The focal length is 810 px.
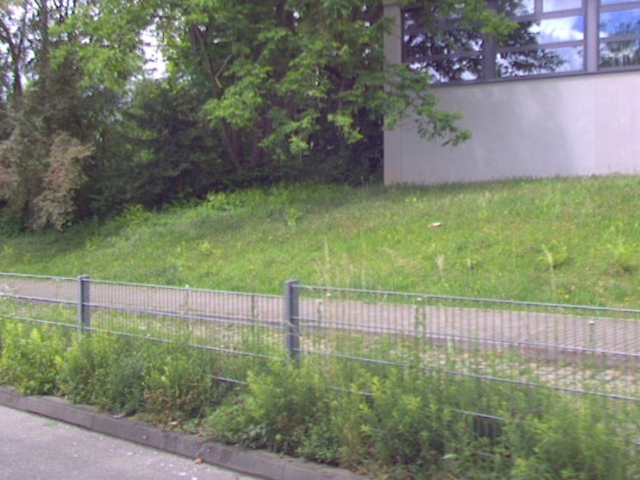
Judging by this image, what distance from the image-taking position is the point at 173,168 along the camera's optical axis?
81.8ft

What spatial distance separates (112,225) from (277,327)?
14298mm

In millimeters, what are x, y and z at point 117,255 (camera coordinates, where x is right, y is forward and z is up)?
(-5038, 20097, -366)

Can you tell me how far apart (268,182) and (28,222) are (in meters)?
8.06

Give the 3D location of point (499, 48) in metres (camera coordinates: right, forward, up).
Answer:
(5.40, 24.05, 5.60)

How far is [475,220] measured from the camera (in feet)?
51.5

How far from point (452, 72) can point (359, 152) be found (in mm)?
7423

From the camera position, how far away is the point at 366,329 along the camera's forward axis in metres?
9.67

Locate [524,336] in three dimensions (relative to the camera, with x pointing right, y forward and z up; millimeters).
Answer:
(2195, 8671, -999)

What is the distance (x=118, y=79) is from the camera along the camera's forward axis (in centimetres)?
3400

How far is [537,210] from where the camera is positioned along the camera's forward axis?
1563 cm

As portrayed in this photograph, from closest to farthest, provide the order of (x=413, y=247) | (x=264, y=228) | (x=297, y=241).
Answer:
1. (x=413, y=247)
2. (x=297, y=241)
3. (x=264, y=228)

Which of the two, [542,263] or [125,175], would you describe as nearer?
[542,263]

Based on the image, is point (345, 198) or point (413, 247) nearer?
point (413, 247)

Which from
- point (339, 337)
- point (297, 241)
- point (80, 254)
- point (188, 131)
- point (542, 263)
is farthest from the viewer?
point (188, 131)

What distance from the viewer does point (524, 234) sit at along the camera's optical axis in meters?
14.2

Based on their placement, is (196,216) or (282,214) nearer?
(282,214)

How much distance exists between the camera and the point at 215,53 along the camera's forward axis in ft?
78.4

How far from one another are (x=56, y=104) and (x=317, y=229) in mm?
10331

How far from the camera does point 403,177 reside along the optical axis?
25584mm

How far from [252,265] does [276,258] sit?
20.6 inches

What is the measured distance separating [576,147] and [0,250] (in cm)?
1755

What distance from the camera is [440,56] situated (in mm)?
24995
